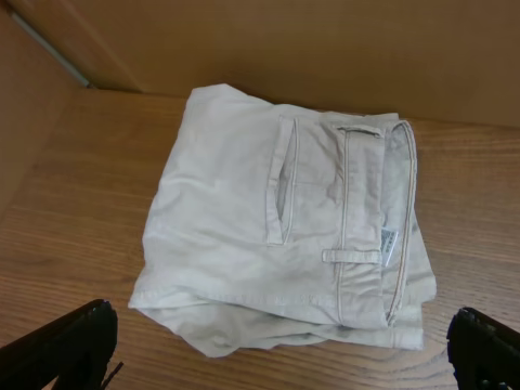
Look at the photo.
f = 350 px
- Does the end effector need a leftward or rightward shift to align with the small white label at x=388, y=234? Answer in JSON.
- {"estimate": "right"}
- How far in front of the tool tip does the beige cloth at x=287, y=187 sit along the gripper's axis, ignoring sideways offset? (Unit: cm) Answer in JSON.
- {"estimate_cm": 26.8}
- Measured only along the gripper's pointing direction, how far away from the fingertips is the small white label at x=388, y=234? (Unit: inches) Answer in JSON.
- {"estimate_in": 8.9}
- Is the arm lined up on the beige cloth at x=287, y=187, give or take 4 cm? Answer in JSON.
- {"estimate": false}
